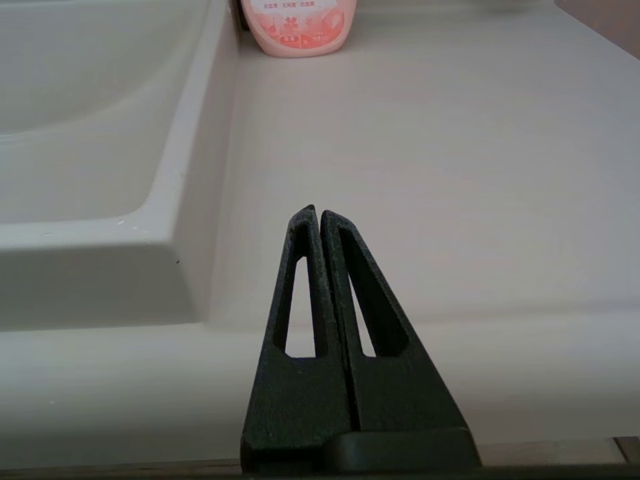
Report the depth value at point x=295, y=53. Reply in plain English. Approximately 404 mm.
Depth estimate for point x=470, y=371, please. Reply in plain English. It's roughly 190 mm from the lens.
Estimate the camera's range to point x=517, y=387. Reply in plain English. Estimated at 193 mm.
Length of the straight line joining point x=541, y=294 and point x=414, y=87? Reply in plain English. About 215 mm apart.
Work out which of point x=461, y=192 and point x=541, y=294 is closer to the camera. Reply in plain English. That would be point x=541, y=294.
Let me know the depth of point x=6, y=53. Reply in plain English. Looks like 385 mm.
